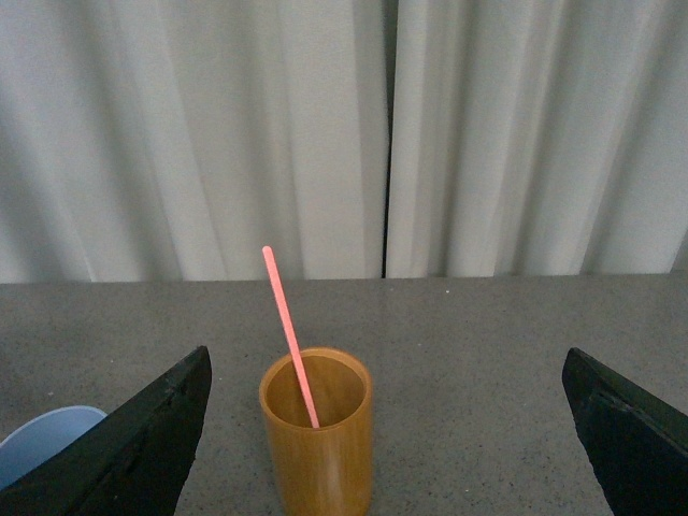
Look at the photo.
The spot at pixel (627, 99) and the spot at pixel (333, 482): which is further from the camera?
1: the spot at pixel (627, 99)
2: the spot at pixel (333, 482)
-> 1
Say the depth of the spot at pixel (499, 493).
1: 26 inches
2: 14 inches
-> 2
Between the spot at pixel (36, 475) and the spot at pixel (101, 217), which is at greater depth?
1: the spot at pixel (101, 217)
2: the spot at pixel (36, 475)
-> 1
